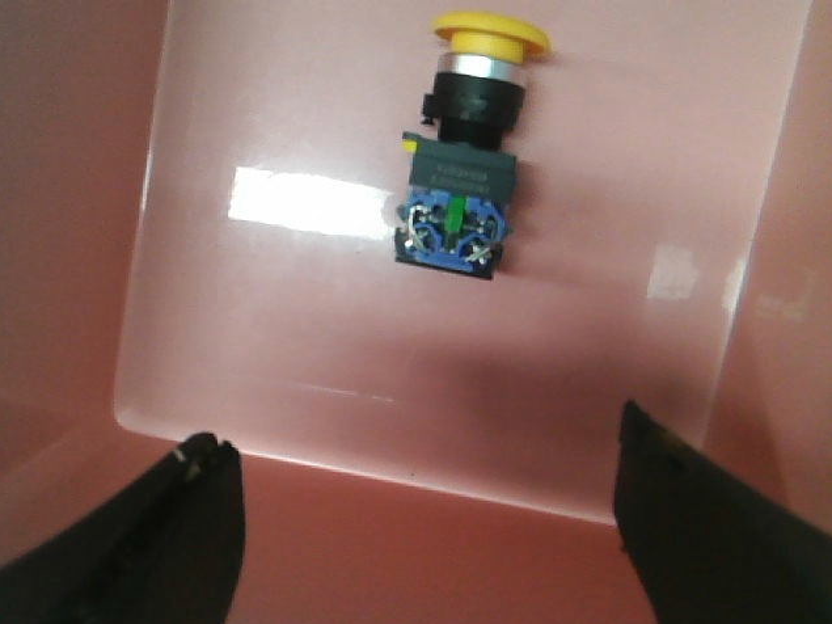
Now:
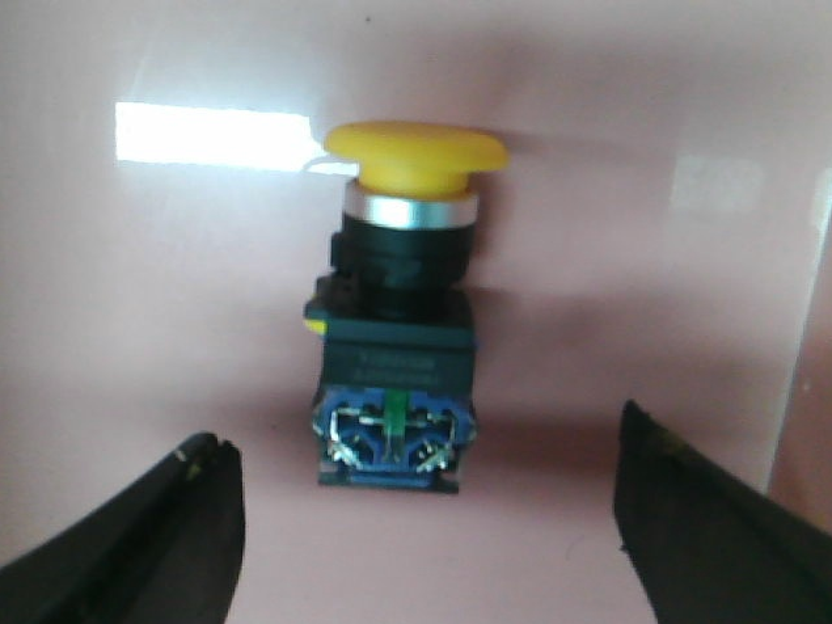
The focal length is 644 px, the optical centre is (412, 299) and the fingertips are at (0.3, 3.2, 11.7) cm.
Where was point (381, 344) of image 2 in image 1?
[452, 160]
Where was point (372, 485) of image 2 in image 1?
[432, 266]
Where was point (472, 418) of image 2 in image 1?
[507, 224]
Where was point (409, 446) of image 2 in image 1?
[462, 240]
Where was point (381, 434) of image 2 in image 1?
[443, 230]
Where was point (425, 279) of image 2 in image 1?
[488, 117]
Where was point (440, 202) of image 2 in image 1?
[505, 63]
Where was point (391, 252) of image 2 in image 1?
[467, 92]
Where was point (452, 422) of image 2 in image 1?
[493, 226]
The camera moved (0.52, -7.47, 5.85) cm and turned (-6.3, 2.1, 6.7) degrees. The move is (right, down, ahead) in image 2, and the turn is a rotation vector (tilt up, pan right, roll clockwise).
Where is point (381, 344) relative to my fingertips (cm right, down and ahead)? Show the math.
Match in image 1: (452, 160)
Lens distortion: small
With the camera's turn undone = (452, 160) rotated by (6.3, -2.1, -6.7) degrees = (408, 82)
Parallax in y = 82 - 344 = -262 px
Pixels from centre = 82 - 299 = -217 px
Depth = (focal length × move down - pixels from centre × move ahead) / parallax = (644 × (-7.47) - (-217) × 5.85) / (-262) = (-4810.68 - (-1269.45)) / (-262) = -3541.23 / (-262) = 13.5 cm
Right of the camera = (x - centre x) × depth / focal length = (381 - 412) × 13.5 / 644 = -0.6 cm
Down from the camera = (y - centre y) × depth / focal length = (344 - 299) × 13.5 / 644 = 0.9 cm
From the fingertips = (right, down, depth) - fingertips = (-0.6, 0.9, 13.5) - (0.3, 3.2, 11.7) = (-0.9, -2.3, 1.8) cm
Would the fingertips close on that exact spot? no
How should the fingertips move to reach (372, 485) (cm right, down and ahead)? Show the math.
Match in image 1: (432, 266)
Lens distortion: small
With the camera's turn undone = (432, 266) rotated by (6.3, -2.1, -6.7) degrees = (400, 194)
Parallax in y = 194 - 485 = -291 px
Pixels from centre = 194 - 299 = -105 px
Depth = (focal length × move down - pixels from centre × move ahead) / parallax = (644 × (-7.47) - (-105) × 5.85) / (-291) = (-4810.68 - (-614.25)) / (-291) = -4196.43 / (-291) = 14.4 cm
Right of the camera = (x - centre x) × depth / focal length = (372 - 412) × 14.4 / 644 = -0.9 cm
Down from the camera = (y - centre y) × depth / focal length = (485 - 299) × 14.4 / 644 = 4.2 cm
From the fingertips = (right, down, depth) - fingertips = (-0.9, 4.2, 14.4) - (0.3, 3.2, 11.7) = (-1.2, 1.0, 2.7) cm
Would the fingertips close on that exact spot? no
